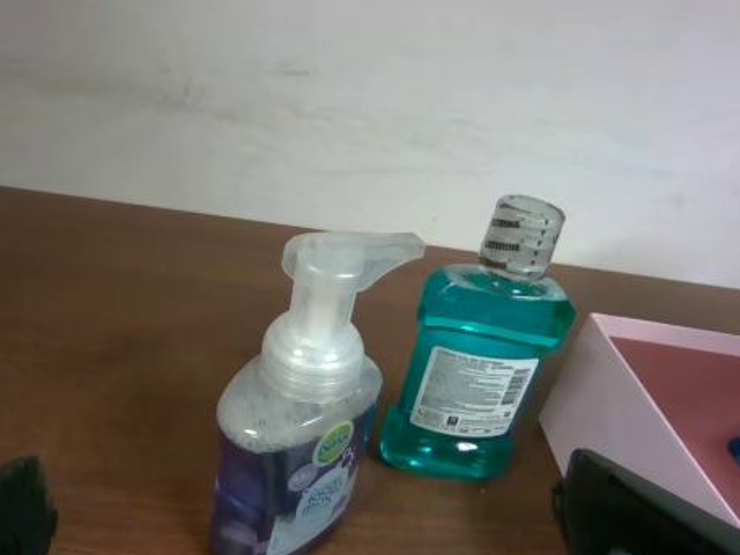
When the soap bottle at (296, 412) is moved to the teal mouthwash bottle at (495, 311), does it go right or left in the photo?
right
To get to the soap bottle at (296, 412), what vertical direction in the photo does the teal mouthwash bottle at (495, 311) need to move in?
down
